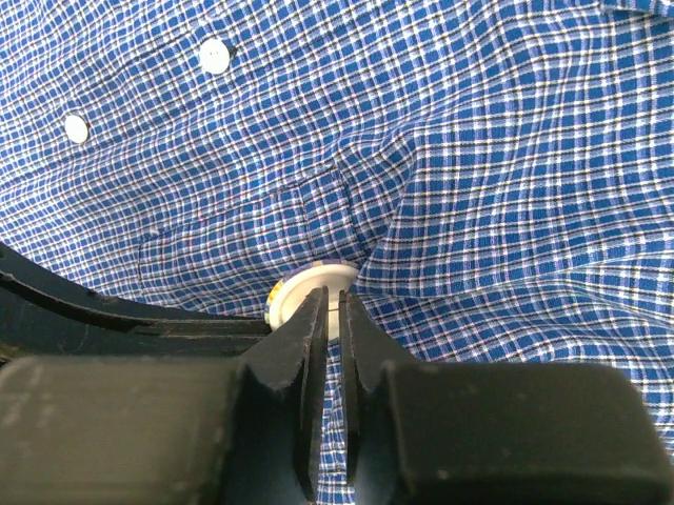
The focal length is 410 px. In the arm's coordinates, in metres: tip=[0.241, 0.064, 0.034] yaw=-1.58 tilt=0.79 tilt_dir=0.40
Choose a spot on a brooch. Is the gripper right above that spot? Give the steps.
Brooch: pixel (303, 285)
Spot straight below the gripper: (330, 301)
Error right in the image ≈ -0.007 m
Error up in the image ≈ 0.008 m
Image right, in the arm's axes = (cos(yaw), sin(yaw)) = (cos(-1.58), sin(-1.58)) = (-0.009, -1.000)
Image up, in the arm's axes = (-sin(yaw), cos(yaw)) = (1.000, -0.009)
Move = error right × image right + error up × image up = -0.007 × (-0.009, -1.000) + 0.008 × (1.000, -0.009) = (0.008, 0.007) m
Target = tip + move = (0.241, 0.064) + (0.008, 0.007) = (0.249, 0.071) m
Distance to move = √(0.008² + 0.007²) = 0.011 m
Lined up (within 0.02 m)? 0.011 < 0.02, so yes
